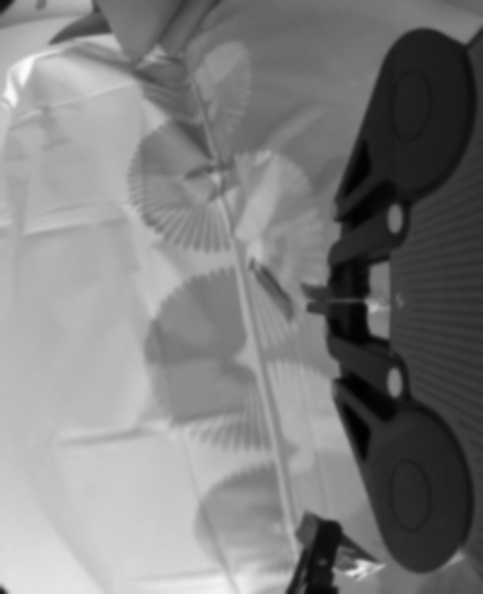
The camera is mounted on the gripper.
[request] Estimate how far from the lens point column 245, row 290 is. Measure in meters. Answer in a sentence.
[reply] Point column 245, row 290 has a depth from the camera of 0.400 metres.
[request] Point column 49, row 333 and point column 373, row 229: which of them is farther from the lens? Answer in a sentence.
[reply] From the camera's viewpoint, the farther of point column 49, row 333 and point column 373, row 229 is point column 49, row 333.
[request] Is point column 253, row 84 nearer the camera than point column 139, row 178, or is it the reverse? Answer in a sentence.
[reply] When point column 253, row 84 and point column 139, row 178 are compared by distance to the camera, the closer is point column 253, row 84.
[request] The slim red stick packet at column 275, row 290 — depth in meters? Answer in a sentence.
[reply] Measured from the camera, the slim red stick packet at column 275, row 290 is 0.357 metres away.
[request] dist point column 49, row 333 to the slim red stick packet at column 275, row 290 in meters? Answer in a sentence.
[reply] The segment joining point column 49, row 333 and the slim red stick packet at column 275, row 290 has a length of 0.331 metres.
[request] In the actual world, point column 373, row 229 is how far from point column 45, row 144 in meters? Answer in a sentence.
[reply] The segment joining point column 373, row 229 and point column 45, row 144 has a length of 0.577 metres.
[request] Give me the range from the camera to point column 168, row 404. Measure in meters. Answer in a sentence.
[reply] The estimated depth of point column 168, row 404 from the camera is 0.359 metres.
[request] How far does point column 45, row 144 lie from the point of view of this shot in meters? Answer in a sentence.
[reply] Measured from the camera, point column 45, row 144 is 0.356 metres away.
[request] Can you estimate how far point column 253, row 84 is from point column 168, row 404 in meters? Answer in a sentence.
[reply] The segment joining point column 168, row 404 and point column 253, row 84 has a length of 0.480 metres.
